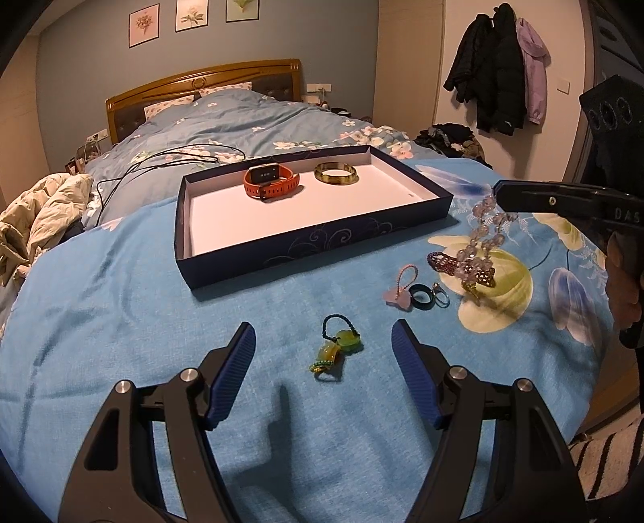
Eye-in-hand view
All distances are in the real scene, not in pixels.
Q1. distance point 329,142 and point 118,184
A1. ~29.3 inches

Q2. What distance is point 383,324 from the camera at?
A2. ~6.6 inches

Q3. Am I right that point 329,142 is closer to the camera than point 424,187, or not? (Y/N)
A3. N

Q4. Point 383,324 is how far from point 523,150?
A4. ~66.0 inches

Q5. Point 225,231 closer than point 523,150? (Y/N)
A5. Y

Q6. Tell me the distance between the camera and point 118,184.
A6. ~18.2 inches

